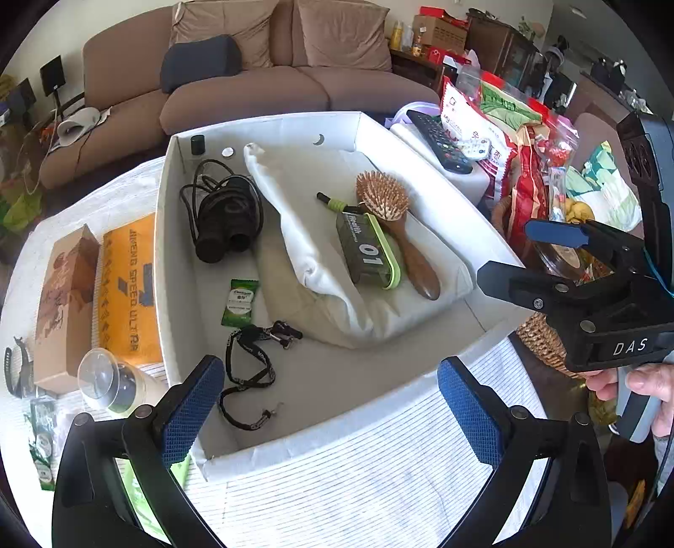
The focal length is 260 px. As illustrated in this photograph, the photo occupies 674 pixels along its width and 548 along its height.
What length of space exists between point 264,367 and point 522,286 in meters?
0.209

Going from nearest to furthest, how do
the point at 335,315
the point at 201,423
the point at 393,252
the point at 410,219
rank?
the point at 201,423 < the point at 335,315 < the point at 393,252 < the point at 410,219

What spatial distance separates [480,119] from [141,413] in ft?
1.539

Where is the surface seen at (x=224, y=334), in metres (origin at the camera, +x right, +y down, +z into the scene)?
(-0.105, 0.053, 0.238)

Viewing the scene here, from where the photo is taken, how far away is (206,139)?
0.304m

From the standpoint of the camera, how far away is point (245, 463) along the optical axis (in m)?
0.098

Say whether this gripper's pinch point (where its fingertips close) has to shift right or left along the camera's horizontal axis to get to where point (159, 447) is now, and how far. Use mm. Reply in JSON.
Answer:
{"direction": "left", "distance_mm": 52}

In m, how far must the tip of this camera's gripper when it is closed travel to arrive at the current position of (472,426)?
0.080

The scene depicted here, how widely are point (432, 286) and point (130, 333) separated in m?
0.320

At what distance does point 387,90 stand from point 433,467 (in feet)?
4.182

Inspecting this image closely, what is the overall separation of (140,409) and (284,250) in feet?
0.744

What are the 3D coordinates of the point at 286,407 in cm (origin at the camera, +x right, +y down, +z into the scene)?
(-4.0, 11.3, 20.8)

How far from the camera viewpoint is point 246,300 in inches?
10.15

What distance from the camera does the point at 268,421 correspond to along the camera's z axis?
19.7 centimetres

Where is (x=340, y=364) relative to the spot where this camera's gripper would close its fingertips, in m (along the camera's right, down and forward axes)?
(0.009, 0.045, 0.108)

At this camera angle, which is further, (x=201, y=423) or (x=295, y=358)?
(x=295, y=358)

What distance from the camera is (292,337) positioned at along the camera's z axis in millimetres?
238

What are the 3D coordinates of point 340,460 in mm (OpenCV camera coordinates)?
(8, 163, 194)

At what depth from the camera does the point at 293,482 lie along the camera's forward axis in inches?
6.97

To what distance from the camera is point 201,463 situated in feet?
0.305

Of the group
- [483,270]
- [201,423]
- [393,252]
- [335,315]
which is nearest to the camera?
[201,423]

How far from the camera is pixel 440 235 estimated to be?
0.316 meters

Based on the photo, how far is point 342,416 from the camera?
0.397 ft

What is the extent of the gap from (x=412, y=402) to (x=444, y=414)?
137 millimetres

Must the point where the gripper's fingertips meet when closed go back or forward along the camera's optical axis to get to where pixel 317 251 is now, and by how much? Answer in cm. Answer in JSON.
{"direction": "forward", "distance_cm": 6.9}

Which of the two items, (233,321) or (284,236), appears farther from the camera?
(233,321)

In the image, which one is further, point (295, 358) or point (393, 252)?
point (393, 252)
